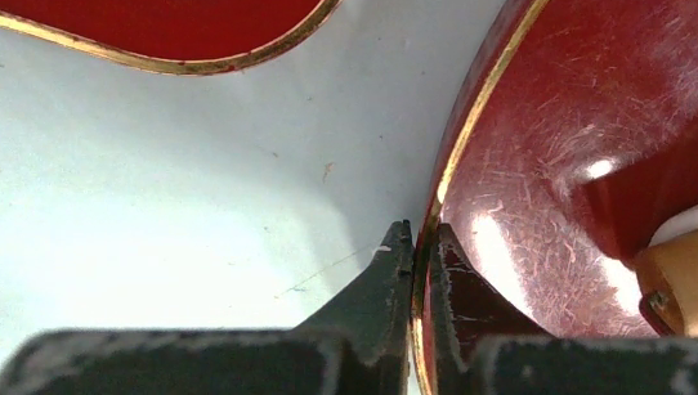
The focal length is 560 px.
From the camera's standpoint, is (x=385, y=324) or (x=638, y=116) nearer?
(x=385, y=324)

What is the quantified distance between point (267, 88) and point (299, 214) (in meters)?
0.037

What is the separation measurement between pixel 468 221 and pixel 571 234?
0.033m

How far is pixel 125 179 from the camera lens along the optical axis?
5.38 inches

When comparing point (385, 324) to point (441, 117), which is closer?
point (385, 324)

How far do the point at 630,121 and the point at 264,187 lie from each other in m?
0.096

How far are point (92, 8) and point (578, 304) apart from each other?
0.503 ft

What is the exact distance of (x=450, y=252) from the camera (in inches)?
4.56

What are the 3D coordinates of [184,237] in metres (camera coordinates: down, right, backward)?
(0.010, -0.041, -0.149)

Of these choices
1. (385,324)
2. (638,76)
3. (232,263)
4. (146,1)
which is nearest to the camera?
(385,324)

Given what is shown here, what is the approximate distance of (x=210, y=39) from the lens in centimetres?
10.3

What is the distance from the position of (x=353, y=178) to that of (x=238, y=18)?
0.173ft

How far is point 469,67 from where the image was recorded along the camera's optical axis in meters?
0.129

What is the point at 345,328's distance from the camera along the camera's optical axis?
0.081 metres

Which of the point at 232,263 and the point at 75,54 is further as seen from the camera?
the point at 232,263

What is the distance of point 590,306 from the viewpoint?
173 mm

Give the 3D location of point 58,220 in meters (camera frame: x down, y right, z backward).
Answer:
(0.005, -0.067, -0.141)

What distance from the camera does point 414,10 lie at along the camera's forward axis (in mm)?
119

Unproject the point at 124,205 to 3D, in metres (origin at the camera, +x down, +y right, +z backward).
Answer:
(0.002, -0.052, -0.141)

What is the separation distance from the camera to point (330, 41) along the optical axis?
122 millimetres

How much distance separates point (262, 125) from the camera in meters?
0.132

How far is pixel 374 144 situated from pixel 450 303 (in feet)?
0.193

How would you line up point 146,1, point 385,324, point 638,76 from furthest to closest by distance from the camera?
point 638,76 → point 146,1 → point 385,324
